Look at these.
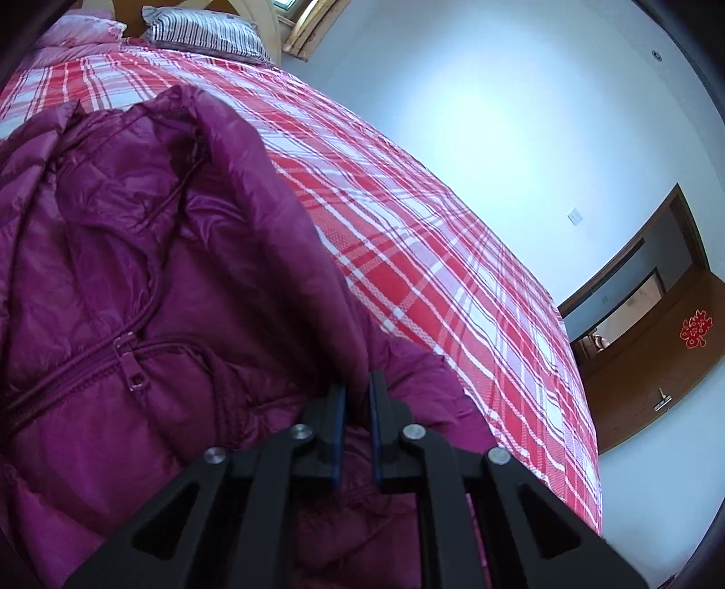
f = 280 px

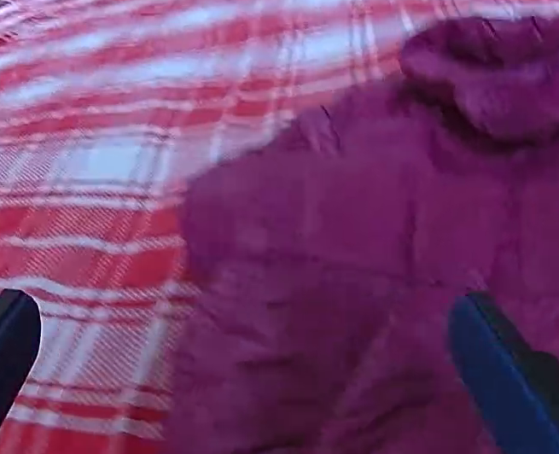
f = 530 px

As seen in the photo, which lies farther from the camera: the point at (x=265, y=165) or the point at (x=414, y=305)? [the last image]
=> The point at (x=265, y=165)
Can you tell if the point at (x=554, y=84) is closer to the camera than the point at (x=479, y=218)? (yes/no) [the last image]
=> No
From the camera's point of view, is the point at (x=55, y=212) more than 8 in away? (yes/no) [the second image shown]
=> Yes
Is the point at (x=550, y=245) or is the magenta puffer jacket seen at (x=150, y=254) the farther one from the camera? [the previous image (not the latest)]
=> The point at (x=550, y=245)
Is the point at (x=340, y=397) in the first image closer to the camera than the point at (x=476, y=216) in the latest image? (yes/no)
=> Yes
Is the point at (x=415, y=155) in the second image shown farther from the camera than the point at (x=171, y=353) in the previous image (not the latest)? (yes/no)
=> Yes
